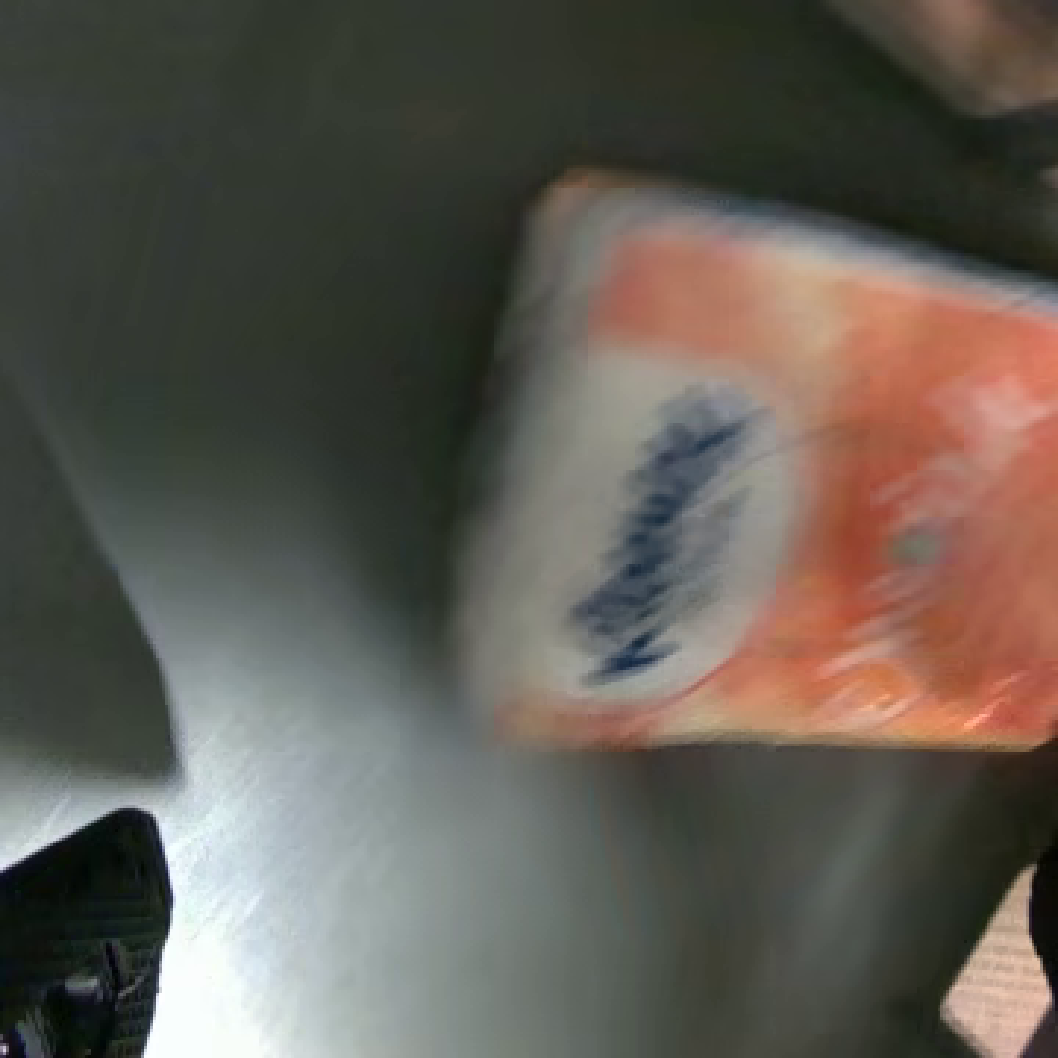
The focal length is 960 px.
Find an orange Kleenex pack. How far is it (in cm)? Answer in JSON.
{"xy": [839, 445], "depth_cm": 9.6}
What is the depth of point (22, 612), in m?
0.096
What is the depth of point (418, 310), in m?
0.098
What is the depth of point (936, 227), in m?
0.115
